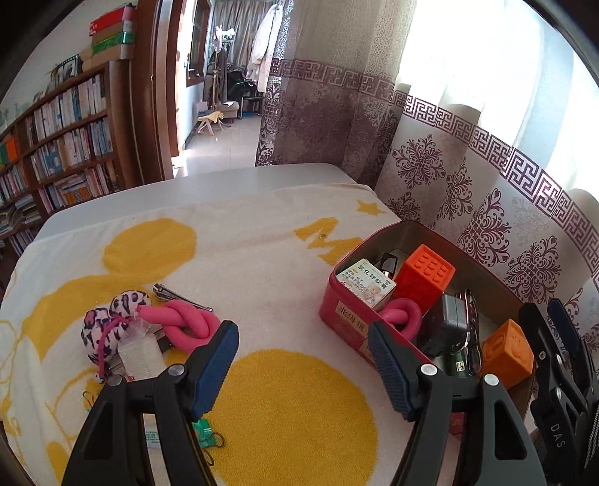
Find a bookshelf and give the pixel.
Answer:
(64, 150)

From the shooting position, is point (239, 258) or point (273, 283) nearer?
point (273, 283)

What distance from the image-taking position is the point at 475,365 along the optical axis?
0.181 metres

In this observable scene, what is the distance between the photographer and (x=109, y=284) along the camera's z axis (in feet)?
0.705

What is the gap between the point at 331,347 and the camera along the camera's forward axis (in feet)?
0.682

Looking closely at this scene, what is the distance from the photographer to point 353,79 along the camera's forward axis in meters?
0.381

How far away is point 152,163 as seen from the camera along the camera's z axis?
1.083 m

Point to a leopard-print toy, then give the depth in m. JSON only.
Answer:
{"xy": [112, 322], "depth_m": 0.152}

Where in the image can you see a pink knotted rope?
(187, 323)

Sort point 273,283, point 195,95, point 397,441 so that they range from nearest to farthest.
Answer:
1. point 397,441
2. point 273,283
3. point 195,95

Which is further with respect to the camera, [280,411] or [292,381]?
[292,381]

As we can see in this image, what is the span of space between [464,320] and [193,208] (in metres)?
0.399

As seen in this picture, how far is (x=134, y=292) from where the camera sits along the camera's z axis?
0.183 m

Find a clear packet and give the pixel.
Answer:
[140, 353]

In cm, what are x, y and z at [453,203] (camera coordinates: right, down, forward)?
(29.0, -11.6, 36.7)

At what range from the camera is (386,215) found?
39.1cm

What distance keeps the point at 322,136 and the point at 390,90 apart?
0.198 metres

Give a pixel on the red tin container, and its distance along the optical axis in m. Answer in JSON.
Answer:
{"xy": [346, 318], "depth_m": 0.196}

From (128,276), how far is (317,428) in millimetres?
270

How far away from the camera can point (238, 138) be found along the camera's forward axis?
273.1 cm

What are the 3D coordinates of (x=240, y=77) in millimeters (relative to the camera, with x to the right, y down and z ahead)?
(-1106, -3289, 2961)

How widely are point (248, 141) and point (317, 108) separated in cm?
268.5

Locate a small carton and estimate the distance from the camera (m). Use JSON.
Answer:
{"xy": [369, 282], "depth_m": 0.208}
